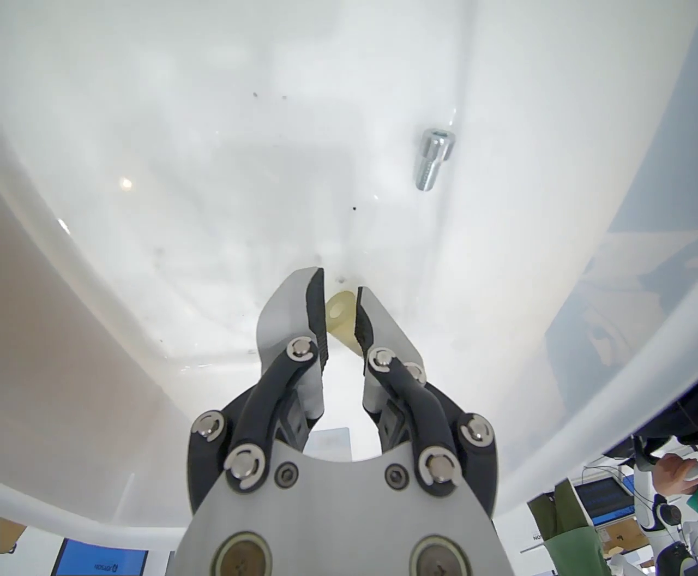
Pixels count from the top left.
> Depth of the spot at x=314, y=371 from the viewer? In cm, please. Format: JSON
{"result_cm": 9.1}
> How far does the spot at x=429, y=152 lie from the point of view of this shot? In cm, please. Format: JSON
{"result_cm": 10.3}
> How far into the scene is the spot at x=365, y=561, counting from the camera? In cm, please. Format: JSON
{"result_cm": 4.5}
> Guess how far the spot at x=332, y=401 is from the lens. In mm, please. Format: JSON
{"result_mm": 226}
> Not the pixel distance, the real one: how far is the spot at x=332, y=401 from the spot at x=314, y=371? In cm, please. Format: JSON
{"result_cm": 15.0}
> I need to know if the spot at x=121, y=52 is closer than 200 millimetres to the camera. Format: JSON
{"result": true}
